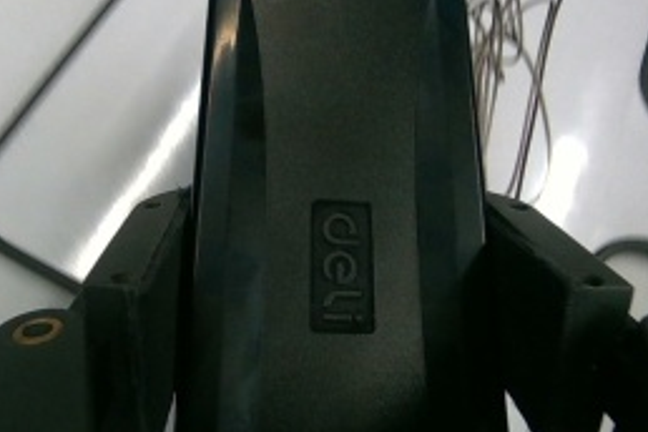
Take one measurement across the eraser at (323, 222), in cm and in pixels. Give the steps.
Actual size ≈ 4.2 cm
Opposite edges: (194, 222), (483, 222)
Apparent size = 483 − 194 = 289 px
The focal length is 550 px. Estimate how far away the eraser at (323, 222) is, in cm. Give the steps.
Distance from the camera = focal length × actual size / apparent size = 550 × 4.2 / 289 = 8.0 cm
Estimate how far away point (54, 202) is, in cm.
14.8
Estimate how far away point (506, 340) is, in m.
0.076
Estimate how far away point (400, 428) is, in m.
0.071
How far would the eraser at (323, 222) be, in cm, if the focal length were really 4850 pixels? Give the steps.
Distance from the camera = focal length × actual size / apparent size = 4850 × 4.2 / 289 = 70.5 cm
